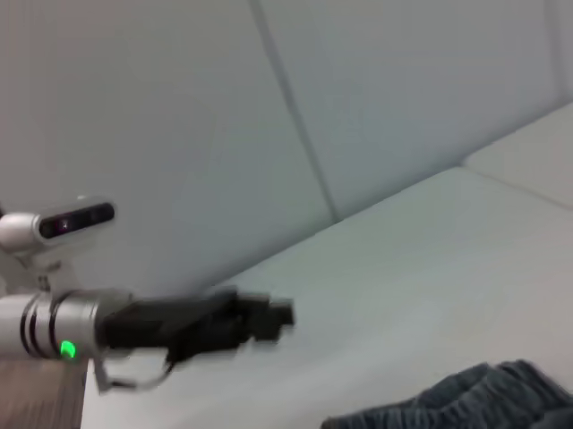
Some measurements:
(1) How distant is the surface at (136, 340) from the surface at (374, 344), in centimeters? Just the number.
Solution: 22.8
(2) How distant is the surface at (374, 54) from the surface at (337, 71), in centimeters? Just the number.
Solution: 5.4
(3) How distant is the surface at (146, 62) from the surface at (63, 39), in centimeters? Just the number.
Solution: 9.2
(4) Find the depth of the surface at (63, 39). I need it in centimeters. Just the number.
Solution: 61.4
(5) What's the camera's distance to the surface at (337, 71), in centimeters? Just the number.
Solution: 71.4
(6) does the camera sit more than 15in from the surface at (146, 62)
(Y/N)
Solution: Y
